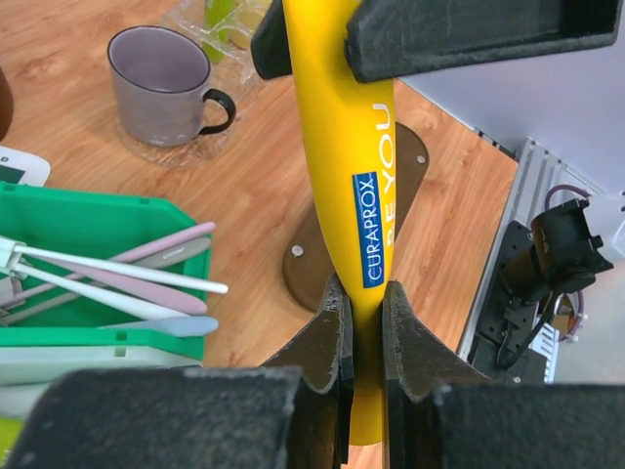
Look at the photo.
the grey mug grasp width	9.2 cm
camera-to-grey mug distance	43.8 cm
